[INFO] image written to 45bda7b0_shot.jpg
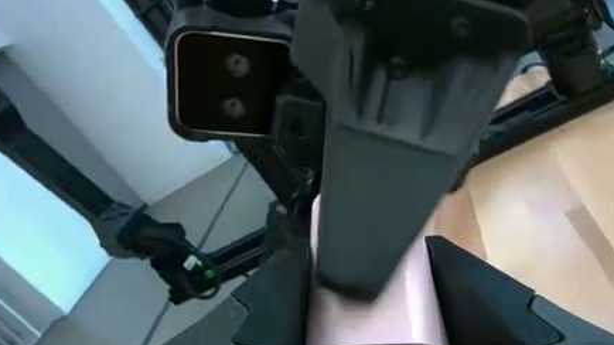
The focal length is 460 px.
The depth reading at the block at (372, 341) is 0.08 meters.
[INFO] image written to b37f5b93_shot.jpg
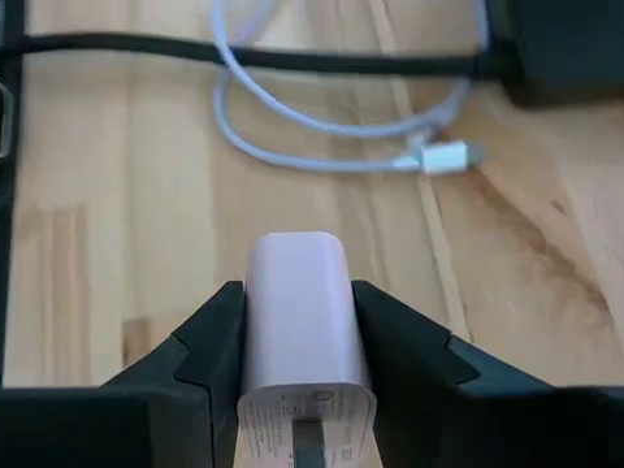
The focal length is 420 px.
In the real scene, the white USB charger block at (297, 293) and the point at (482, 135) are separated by 0.12 meters, point to point.
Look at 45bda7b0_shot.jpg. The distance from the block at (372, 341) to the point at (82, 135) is 4.71 meters.
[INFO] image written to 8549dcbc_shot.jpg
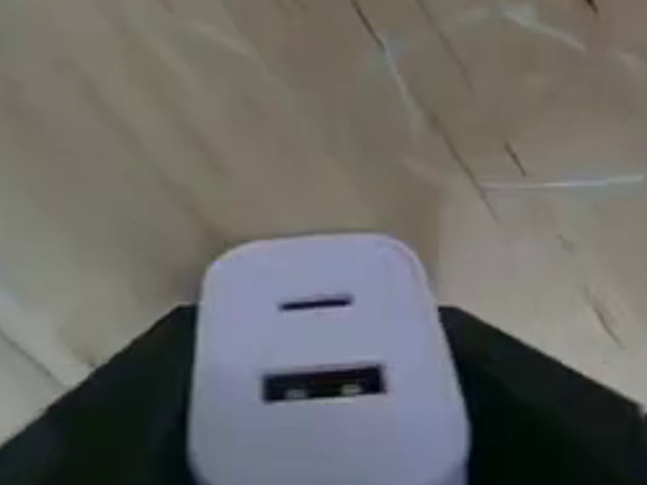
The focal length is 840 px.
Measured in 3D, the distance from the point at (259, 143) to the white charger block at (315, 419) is 0.04 meters.
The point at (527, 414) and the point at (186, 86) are 0.05 meters apart.
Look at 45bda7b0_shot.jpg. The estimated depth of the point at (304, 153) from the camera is 0.18 meters.
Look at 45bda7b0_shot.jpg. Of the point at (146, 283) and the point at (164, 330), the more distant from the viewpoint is the point at (146, 283).
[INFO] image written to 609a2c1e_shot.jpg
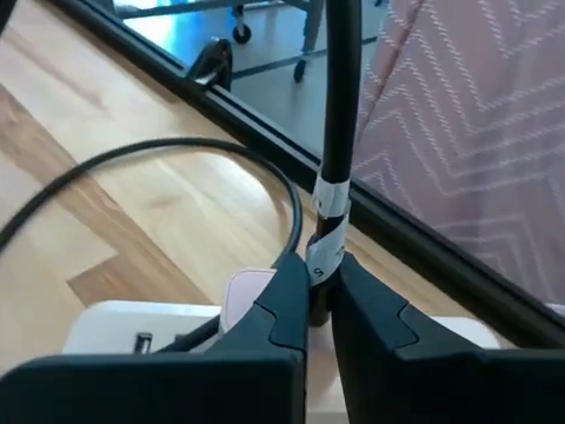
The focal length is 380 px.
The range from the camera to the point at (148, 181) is 0.22 meters.
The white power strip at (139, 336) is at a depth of 0.13 meters.
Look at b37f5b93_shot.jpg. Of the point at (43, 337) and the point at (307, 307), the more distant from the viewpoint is the point at (43, 337).
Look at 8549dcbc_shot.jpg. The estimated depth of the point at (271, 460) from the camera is 0.08 meters.
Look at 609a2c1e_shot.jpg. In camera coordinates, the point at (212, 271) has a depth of 0.19 meters.
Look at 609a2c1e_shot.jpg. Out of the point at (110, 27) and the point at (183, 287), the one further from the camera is the point at (110, 27).
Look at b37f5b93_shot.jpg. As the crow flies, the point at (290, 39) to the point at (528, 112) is 0.11 meters.
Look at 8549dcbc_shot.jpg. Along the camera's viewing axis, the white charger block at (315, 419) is 0.08 meters out.
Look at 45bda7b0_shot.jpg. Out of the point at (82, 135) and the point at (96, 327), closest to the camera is the point at (96, 327).
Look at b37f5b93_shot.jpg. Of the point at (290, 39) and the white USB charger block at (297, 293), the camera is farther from the point at (290, 39).
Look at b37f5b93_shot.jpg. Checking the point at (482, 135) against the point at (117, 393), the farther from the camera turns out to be the point at (482, 135).
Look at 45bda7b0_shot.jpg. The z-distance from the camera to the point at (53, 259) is 3.94 meters.
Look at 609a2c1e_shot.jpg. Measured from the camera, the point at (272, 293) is 0.08 meters away.
